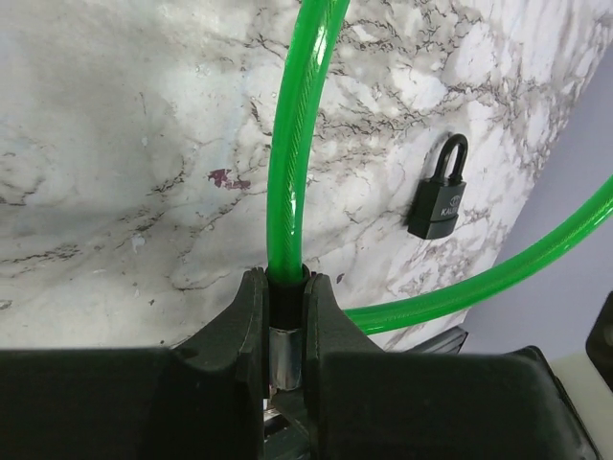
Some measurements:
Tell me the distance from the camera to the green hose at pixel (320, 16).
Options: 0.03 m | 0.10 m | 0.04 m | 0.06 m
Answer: 0.10 m
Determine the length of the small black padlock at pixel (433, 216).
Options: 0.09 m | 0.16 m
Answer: 0.09 m
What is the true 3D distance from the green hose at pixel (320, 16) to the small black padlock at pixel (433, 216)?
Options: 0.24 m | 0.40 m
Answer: 0.24 m
